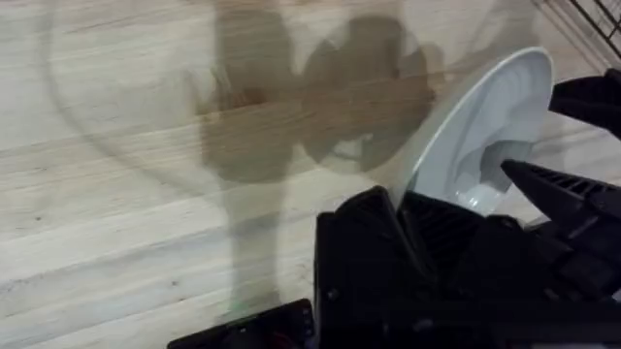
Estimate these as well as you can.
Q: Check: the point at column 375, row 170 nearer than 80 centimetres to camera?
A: Yes.
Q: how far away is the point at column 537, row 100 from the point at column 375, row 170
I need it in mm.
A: 249 millimetres.
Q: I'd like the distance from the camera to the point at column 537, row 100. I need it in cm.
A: 22.6 centimetres.
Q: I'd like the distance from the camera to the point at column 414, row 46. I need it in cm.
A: 41.5 centimetres.
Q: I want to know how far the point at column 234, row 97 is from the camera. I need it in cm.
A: 37.6 centimetres.
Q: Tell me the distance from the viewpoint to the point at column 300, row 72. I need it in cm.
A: 38.7 centimetres.
